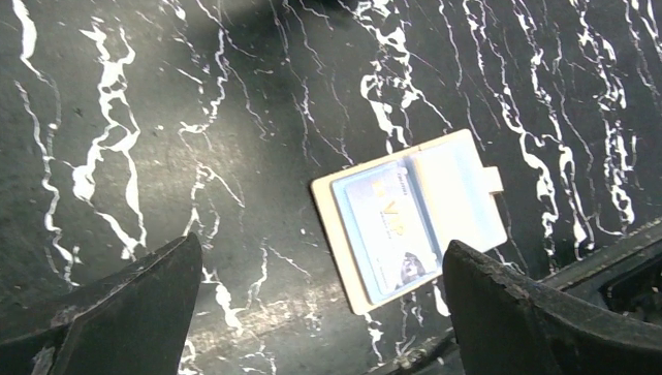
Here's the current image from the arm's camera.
Give me the range from the camera to the point at (x=273, y=258). Answer: Around 30.8 centimeters.
is the point at (x=55, y=122) more distant from the lens than the point at (x=541, y=135)
(Y/N) Answer: N.
depth check: the point at (x=81, y=216) vs the point at (x=356, y=222), which is farther Answer: The point at (x=356, y=222).
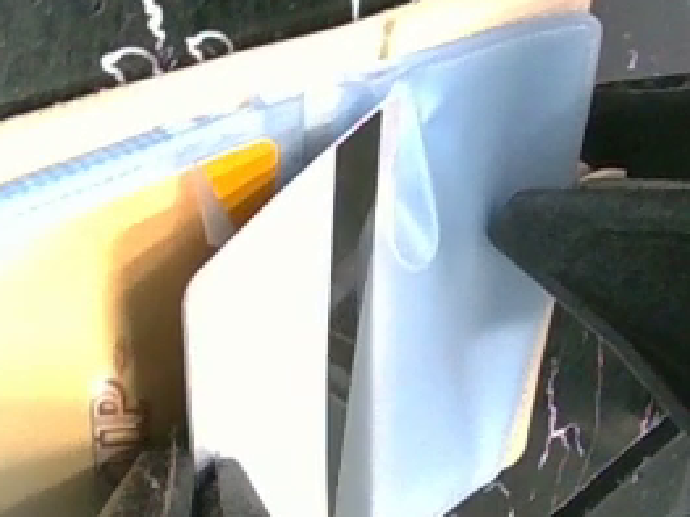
Give me the range from the camera to the point at (x=628, y=274). Answer: Around 18.4 centimeters.
is the point at (x=51, y=98) more distant from the lens than the point at (x=303, y=156)
(Y/N) Answer: N.
depth check: the point at (x=418, y=150) vs the point at (x=636, y=156), which is farther Answer: The point at (x=636, y=156).
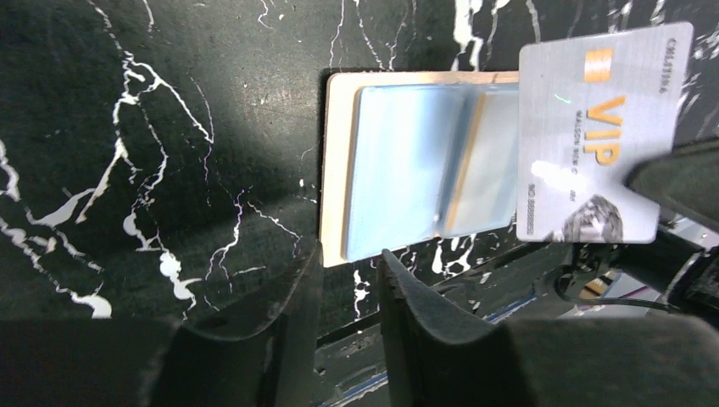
Give me the range from the camera to the point at (x=556, y=83). Answer: Around 13.8 centimeters.
is the point at (x=320, y=149) more distant from the lens than the point at (x=65, y=20)
(Y/N) Answer: Y.
depth check: the point at (x=19, y=270) vs the point at (x=419, y=275), which is farther Answer: The point at (x=419, y=275).
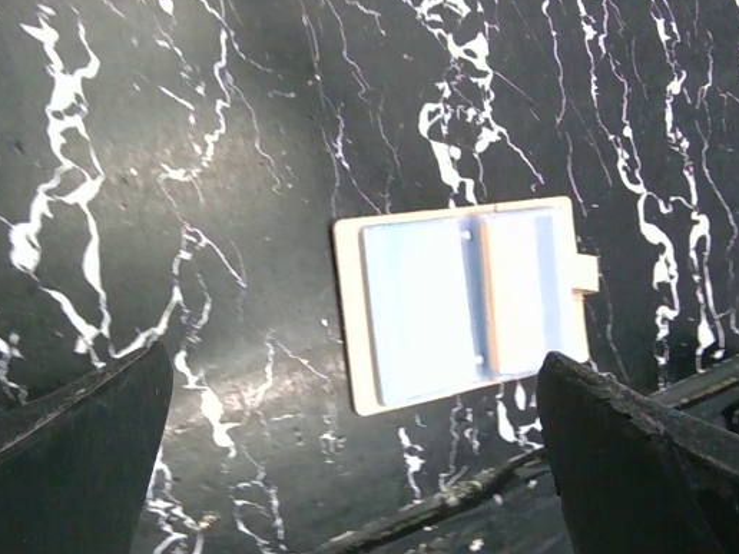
Give me the range from the camera to the point at (x=292, y=444). Answer: Around 31.6 centimeters.
is the point at (x=457, y=506) more distant from the lens than the point at (x=169, y=460)
(Y/N) Answer: Y.
depth check: the point at (x=194, y=261) vs the point at (x=585, y=435), which is farther Answer: The point at (x=194, y=261).
